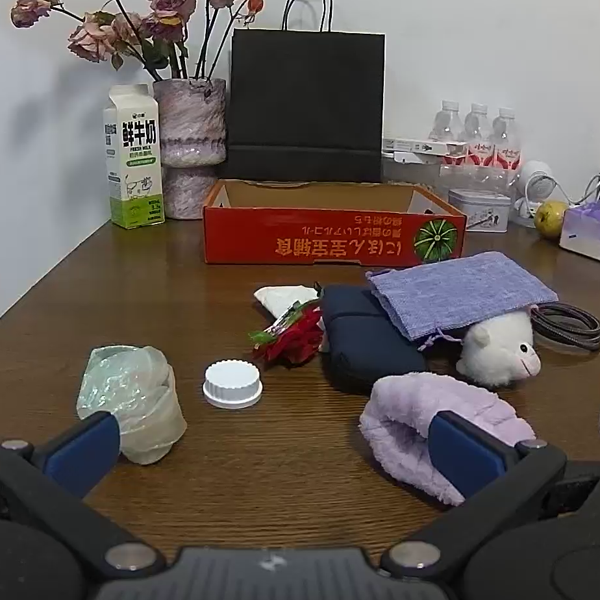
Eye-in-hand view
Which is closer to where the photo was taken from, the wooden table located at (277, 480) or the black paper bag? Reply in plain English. the wooden table
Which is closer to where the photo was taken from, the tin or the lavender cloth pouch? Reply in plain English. the lavender cloth pouch
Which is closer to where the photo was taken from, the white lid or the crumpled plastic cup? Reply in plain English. the crumpled plastic cup
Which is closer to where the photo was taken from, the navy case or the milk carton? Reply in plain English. the navy case
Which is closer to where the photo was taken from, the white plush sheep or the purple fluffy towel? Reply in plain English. the purple fluffy towel
